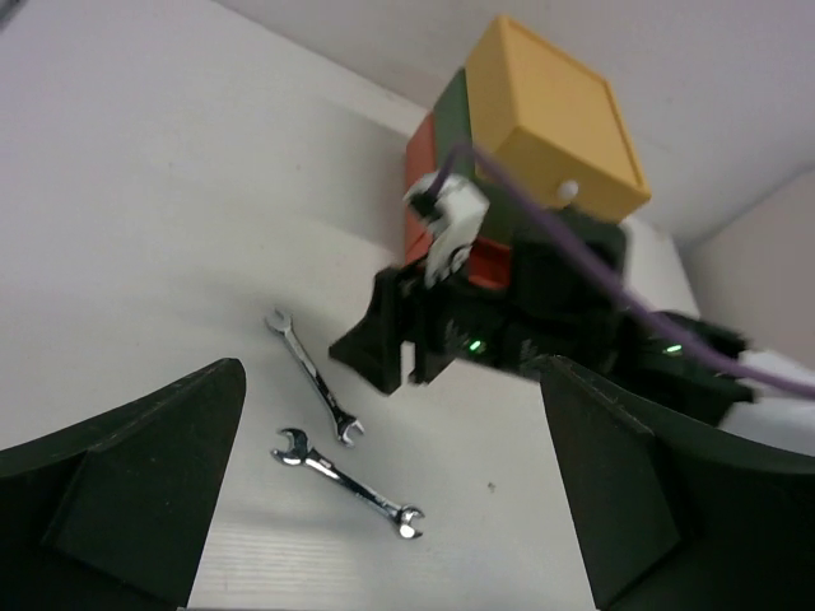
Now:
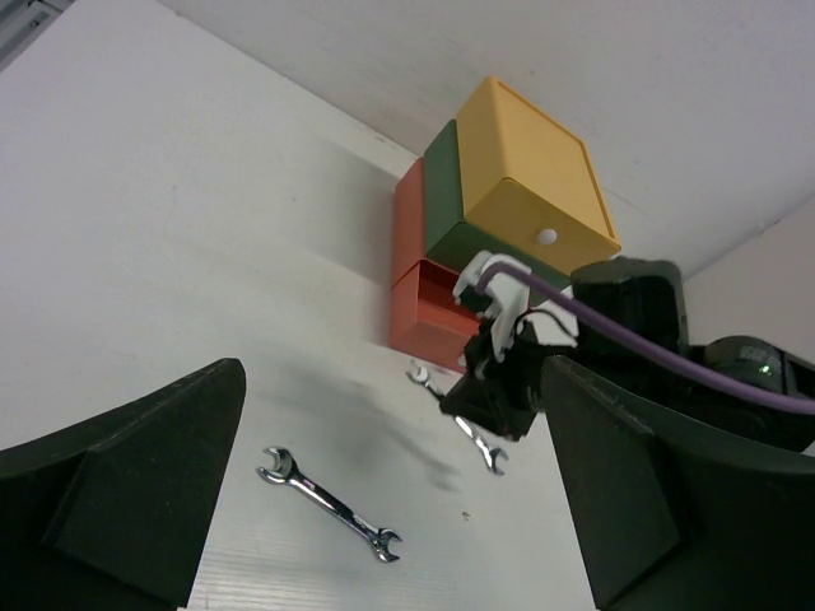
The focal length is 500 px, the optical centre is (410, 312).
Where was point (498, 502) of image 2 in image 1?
[525, 471]
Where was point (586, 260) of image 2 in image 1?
[612, 212]
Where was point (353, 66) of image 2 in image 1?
[353, 18]
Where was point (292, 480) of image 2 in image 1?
[308, 460]
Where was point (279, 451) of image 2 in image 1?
[293, 432]
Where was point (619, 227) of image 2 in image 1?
[651, 173]
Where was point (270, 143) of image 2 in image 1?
[270, 109]
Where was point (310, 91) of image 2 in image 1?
[310, 49]
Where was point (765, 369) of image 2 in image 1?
moved
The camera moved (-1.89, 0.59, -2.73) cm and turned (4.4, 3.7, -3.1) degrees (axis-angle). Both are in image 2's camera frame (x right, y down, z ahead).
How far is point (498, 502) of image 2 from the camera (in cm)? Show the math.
Match in image 1: (525, 471)
Lens distortion: small
Corrected for the turn = (525, 471) rotated by (-4.4, -3.7, 3.1) degrees = (484, 517)
Disparity in y = 517 − 502 = 15 px
Pixels from centre = 517 − 312 = 205 px
Depth = (focal length × move down − pixels from centre × move ahead) / disparity = (500 × 0.59 − 205 × (-2.73)) / 15 = (295 − (-559.65)) / 15 = 854.65 / 15 = 57.0 cm
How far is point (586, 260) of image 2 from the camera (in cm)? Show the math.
Match in image 1: (612, 212)
Lens distortion: small
Corrected for the turn = (612, 212) rotated by (-4.4, -3.7, 3.1) degrees = (577, 263)
Disparity in x = 577 − 586 = -9 px, too small to triangulate
Estimated depth ≈ 58.3 cm
